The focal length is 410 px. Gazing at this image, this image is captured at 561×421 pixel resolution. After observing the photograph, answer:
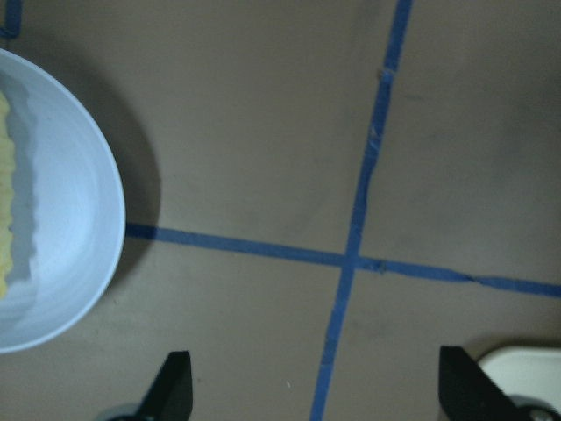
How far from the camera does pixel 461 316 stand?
0.301 metres

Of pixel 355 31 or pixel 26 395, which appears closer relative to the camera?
pixel 355 31

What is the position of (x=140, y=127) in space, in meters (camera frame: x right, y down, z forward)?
(-0.096, -0.053, 0.269)

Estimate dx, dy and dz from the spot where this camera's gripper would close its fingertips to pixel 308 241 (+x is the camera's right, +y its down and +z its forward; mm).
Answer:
(6, -36, 127)

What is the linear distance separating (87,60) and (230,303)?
0.620 ft

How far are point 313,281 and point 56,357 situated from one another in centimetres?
19.8

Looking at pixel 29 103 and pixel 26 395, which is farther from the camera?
pixel 26 395

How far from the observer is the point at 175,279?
0.948 ft

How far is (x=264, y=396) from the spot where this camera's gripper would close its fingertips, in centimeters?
17.3

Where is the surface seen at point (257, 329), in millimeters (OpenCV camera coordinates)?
(-21, 89, 298)

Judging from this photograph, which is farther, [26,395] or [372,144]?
[26,395]

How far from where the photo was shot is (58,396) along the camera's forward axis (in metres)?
0.303

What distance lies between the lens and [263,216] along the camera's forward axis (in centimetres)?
28.3

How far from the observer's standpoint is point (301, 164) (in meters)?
0.277

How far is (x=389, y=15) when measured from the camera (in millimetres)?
261

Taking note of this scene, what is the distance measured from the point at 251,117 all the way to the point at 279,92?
0.025m

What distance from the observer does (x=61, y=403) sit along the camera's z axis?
0.998 feet

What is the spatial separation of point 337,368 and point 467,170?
0.569ft

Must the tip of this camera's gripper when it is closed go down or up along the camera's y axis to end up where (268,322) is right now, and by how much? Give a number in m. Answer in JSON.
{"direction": "down", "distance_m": 0.024}

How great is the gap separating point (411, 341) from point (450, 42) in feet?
0.699

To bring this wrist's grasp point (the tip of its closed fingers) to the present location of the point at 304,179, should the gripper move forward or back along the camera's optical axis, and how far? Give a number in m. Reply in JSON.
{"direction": "forward", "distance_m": 0.119}

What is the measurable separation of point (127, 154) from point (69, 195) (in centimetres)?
4.8

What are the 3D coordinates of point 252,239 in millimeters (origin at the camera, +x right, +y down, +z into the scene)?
(-24, 23, 285)

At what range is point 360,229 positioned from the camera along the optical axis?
0.287m

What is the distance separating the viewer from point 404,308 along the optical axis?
0.299 m
